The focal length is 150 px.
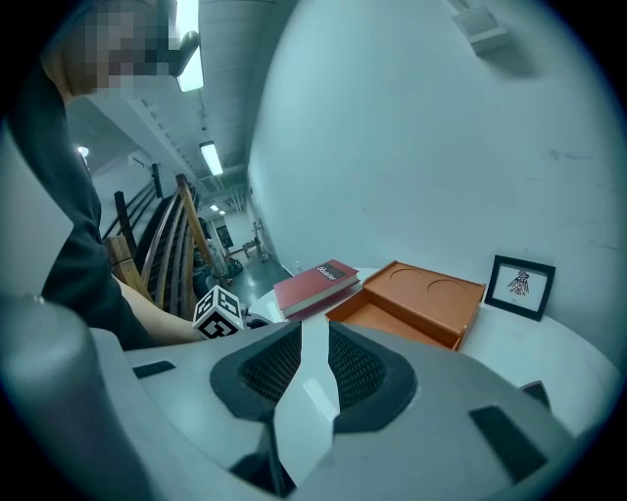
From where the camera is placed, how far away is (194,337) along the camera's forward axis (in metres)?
0.210

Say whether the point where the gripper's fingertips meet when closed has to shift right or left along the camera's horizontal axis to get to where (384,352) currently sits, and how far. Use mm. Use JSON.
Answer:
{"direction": "right", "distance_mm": 44}

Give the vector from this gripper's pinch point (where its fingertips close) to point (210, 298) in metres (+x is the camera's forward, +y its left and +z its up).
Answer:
(0.121, 0.178, -0.033)

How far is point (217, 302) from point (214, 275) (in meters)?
2.342

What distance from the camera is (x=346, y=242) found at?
750 mm

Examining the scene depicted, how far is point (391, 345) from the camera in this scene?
6.8 centimetres

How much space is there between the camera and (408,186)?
0.366 meters

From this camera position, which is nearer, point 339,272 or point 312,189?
point 339,272

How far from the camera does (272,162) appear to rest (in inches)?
50.55

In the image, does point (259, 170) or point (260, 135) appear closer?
point (260, 135)

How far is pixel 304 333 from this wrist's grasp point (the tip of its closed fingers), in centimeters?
29.8

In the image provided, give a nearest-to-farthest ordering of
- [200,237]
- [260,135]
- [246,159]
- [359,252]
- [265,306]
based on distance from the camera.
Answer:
[265,306] → [359,252] → [260,135] → [200,237] → [246,159]

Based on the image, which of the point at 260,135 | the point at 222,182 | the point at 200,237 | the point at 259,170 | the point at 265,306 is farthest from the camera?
the point at 222,182

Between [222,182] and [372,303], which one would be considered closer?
[372,303]

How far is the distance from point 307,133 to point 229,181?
3696 millimetres

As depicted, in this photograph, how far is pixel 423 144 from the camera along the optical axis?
273mm

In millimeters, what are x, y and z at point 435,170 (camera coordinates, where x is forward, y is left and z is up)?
(280, -303, 199)

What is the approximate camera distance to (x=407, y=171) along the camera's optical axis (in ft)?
1.146

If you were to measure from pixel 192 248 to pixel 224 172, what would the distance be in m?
1.792

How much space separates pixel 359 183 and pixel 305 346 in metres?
0.565

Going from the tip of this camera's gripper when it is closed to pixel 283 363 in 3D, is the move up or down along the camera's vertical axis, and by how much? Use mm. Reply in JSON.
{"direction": "down", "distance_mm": 18}

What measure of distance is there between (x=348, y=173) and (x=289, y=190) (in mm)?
741

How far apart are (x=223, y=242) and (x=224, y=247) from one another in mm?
155

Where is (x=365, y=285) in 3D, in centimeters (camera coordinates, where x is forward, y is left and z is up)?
(35.8, -13.2, -8.7)

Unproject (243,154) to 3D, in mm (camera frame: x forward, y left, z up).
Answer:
(2574, 1444, 1999)

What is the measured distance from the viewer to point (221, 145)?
2.032 m

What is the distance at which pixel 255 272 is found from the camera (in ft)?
10.882
